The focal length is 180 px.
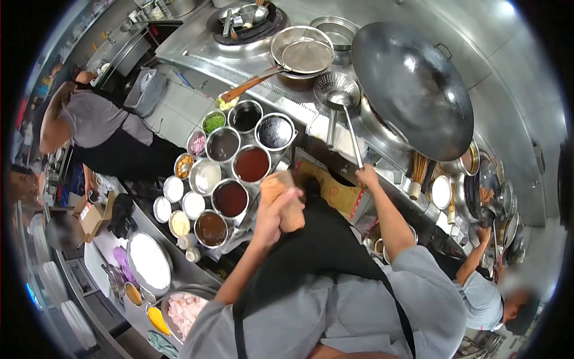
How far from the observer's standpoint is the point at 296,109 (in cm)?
86.3

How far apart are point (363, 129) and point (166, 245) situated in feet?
3.773

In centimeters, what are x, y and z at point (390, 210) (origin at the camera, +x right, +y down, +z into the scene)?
(31.0, 8.3, 51.3)

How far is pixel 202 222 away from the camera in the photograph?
0.703 metres

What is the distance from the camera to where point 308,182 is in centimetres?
158.1

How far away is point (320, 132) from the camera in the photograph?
81.5 centimetres

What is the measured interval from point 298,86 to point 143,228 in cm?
105.6

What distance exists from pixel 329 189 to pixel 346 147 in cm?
83.5

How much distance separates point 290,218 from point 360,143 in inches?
22.03

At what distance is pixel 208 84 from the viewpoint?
152.1cm

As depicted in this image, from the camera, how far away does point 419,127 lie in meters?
0.665

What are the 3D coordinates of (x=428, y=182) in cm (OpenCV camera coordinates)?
(75.0, -0.4, 80.6)

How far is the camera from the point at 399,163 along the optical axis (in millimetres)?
866

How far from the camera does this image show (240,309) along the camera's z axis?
0.686 feet

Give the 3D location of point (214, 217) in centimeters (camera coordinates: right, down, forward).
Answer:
(-32.2, 14.1, 70.9)

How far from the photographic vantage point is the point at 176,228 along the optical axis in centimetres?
72.1

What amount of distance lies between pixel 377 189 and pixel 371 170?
10.0cm
